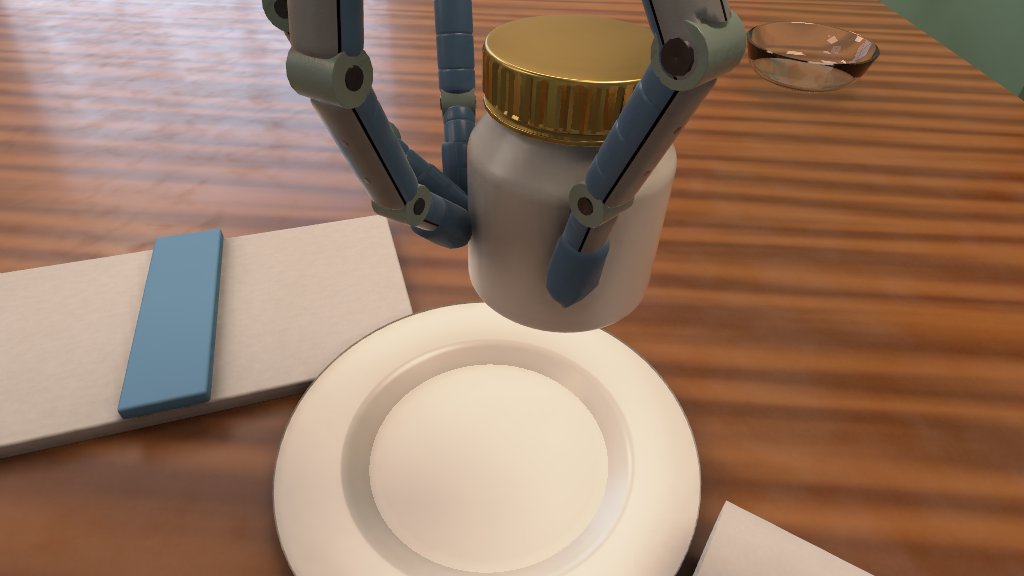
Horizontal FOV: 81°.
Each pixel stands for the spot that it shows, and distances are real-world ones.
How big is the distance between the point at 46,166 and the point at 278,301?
0.37 m

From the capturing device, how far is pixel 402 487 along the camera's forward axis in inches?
13.35

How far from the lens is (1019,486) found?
0.35m

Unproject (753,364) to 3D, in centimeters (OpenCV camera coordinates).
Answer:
(16.9, 5.4, 42.1)

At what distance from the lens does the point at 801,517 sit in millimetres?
334

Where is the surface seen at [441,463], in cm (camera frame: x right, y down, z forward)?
(-4.1, 10.3, 35.1)

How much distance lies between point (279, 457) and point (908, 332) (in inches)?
17.50

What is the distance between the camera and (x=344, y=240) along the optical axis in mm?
504

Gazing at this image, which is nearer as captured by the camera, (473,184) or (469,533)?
(473,184)

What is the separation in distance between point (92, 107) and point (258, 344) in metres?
0.52

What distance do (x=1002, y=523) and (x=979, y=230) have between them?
0.32 metres

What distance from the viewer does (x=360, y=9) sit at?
0.13 meters

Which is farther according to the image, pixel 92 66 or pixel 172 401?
pixel 92 66

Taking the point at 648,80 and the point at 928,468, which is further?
the point at 928,468

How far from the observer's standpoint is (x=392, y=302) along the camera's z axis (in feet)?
1.47

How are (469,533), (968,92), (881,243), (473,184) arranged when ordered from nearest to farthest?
(473,184) < (469,533) < (881,243) < (968,92)

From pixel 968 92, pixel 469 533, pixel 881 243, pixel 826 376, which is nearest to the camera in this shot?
pixel 469 533

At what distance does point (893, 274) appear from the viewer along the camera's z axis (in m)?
0.50

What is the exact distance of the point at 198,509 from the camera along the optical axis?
333 millimetres

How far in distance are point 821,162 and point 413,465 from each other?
54.2cm

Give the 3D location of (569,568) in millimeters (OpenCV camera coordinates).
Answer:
(28, 139, 297)

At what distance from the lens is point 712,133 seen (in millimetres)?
691

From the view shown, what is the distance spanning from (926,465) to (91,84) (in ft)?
3.15
